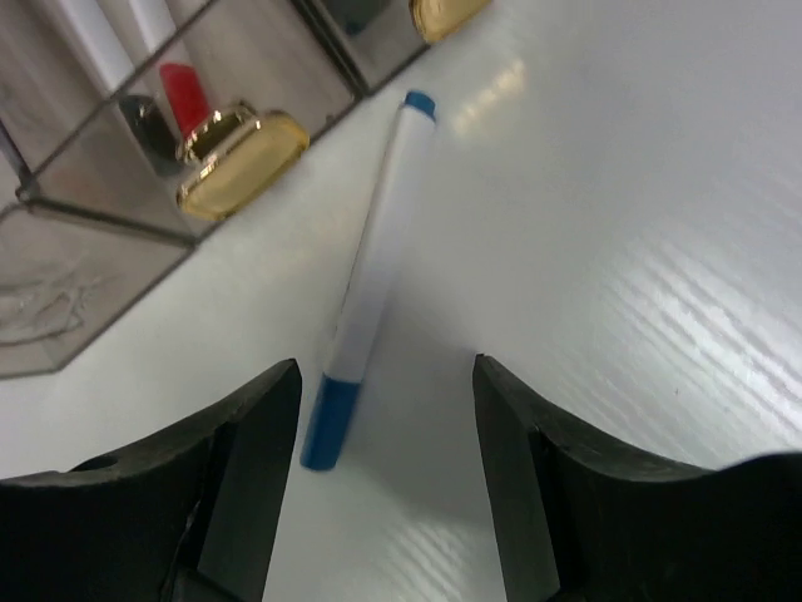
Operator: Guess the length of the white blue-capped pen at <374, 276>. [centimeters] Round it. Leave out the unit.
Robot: 12
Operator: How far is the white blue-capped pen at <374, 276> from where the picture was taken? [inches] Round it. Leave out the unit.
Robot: 6
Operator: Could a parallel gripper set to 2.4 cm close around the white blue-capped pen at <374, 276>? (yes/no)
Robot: Yes.
